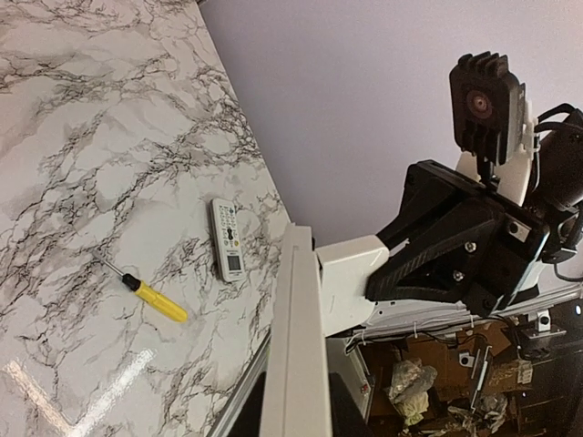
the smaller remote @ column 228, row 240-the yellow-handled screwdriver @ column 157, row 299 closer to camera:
The yellow-handled screwdriver
